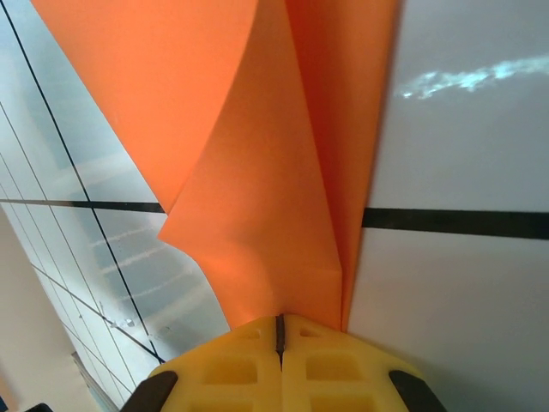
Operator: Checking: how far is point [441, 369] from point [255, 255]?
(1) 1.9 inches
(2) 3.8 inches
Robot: 1
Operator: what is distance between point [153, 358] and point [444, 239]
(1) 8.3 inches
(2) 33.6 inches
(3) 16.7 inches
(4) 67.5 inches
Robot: 1
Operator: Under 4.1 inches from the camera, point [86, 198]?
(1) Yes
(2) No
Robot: 2
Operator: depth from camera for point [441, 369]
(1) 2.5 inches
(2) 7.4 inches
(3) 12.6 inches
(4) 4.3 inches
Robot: 1
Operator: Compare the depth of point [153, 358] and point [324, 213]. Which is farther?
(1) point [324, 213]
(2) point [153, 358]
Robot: 2
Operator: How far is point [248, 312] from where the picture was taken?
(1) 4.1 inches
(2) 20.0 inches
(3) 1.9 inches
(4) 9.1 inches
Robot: 1
